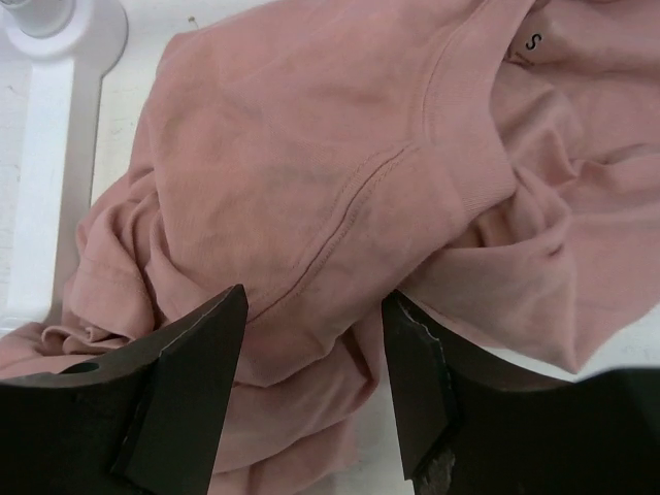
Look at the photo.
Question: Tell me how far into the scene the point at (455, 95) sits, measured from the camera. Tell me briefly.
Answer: In camera coordinates, the point at (455, 95) has a depth of 13.1 cm.

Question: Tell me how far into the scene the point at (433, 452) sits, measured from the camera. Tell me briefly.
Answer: In camera coordinates, the point at (433, 452) has a depth of 7.9 cm.

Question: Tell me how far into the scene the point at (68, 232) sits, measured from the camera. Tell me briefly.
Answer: In camera coordinates, the point at (68, 232) has a depth of 21.8 cm.

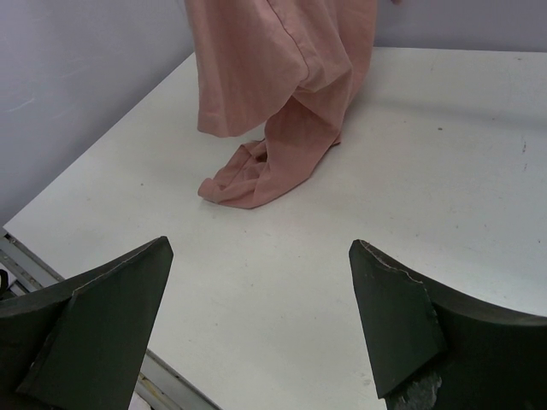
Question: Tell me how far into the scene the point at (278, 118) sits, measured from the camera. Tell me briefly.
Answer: In camera coordinates, the point at (278, 118) has a depth of 50.8 cm.

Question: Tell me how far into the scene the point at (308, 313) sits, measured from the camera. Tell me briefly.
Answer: In camera coordinates, the point at (308, 313) has a depth of 39.6 cm.

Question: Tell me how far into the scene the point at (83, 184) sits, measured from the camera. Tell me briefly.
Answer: In camera coordinates, the point at (83, 184) has a depth of 70.5 cm.

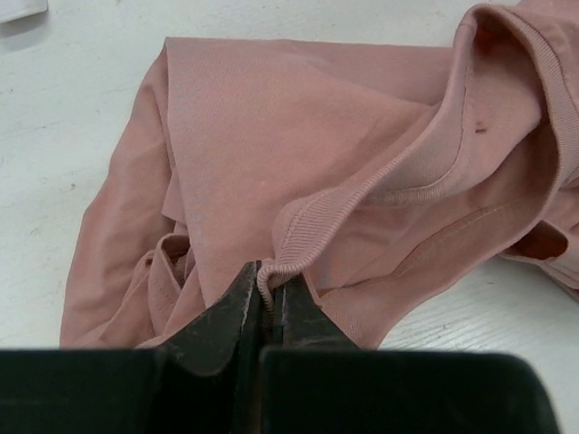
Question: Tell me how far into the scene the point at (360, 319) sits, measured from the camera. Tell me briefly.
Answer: In camera coordinates, the point at (360, 319) has a depth of 19.1 cm.

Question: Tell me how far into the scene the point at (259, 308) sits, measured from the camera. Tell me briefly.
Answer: In camera coordinates, the point at (259, 308) has a depth of 11.5 cm.

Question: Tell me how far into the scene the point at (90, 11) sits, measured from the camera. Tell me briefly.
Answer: In camera coordinates, the point at (90, 11) has a depth of 27.2 cm.

